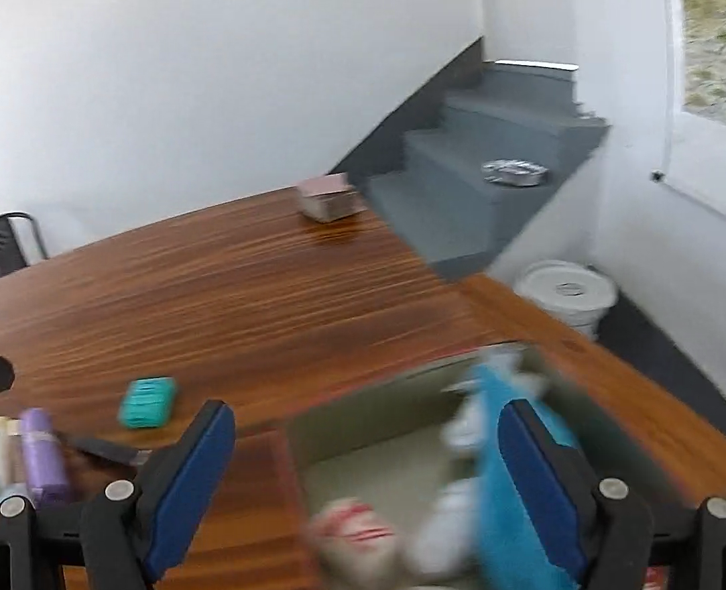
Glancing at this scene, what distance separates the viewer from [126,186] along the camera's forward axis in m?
1.685

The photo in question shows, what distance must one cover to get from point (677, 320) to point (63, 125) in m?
2.528

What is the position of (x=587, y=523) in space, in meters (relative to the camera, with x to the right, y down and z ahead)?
(0.043, 0.043, 0.061)

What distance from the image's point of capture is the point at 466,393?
0.274m

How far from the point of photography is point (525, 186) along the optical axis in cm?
116.5

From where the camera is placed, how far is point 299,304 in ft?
1.433

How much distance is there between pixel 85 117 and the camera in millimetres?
1465

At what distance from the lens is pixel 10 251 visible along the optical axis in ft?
4.763

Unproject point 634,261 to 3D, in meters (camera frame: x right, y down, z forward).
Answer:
(0.855, -0.106, 1.099)

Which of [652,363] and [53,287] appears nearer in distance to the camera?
[53,287]

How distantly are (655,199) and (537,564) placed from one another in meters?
1.187

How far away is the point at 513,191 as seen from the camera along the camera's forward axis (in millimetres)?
1165

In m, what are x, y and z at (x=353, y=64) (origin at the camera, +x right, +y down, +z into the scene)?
(-0.043, -1.044, 1.671)

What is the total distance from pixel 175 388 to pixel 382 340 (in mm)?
194

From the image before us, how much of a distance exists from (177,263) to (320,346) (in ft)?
1.023

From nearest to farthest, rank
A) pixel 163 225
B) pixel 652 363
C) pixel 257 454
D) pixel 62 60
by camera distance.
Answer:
1. pixel 257 454
2. pixel 163 225
3. pixel 652 363
4. pixel 62 60

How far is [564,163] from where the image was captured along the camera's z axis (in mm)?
1138

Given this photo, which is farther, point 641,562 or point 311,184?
point 311,184

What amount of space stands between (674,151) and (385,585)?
117.6 centimetres

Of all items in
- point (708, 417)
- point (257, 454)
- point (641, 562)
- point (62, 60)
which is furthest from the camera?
point (62, 60)

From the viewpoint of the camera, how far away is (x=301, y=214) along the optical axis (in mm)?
656

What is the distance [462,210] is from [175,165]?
129.0 centimetres

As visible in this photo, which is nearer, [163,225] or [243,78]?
[163,225]
